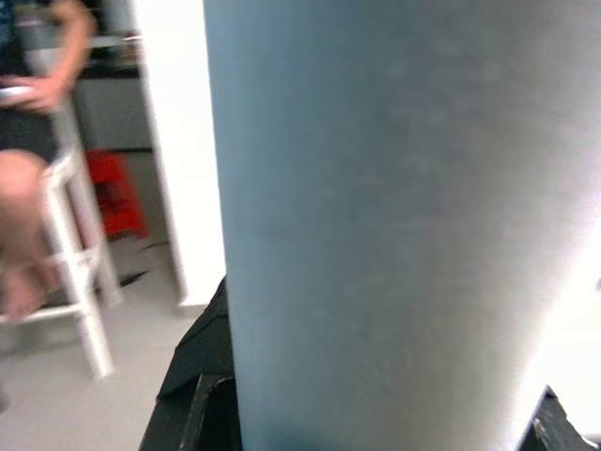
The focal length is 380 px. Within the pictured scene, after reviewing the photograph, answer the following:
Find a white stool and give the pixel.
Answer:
(81,273)

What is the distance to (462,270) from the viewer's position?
0.046m

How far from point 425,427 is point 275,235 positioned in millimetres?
36

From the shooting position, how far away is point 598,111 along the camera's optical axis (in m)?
0.061

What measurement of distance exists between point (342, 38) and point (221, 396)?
0.192ft

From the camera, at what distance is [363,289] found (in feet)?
0.158

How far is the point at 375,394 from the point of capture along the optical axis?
5.3 centimetres

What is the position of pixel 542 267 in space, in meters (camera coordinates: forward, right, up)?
(0.047, 0.030, -0.006)

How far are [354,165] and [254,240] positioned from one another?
0.057 ft

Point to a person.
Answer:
[38,160]

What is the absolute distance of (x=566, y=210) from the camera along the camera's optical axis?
46 millimetres

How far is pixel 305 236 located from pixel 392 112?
0.018 metres

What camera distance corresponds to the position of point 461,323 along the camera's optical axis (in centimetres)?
4.8

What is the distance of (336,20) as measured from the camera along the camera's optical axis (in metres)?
0.043

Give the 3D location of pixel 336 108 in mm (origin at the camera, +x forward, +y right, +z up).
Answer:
(43, 4, 13)

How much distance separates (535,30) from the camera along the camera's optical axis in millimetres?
40
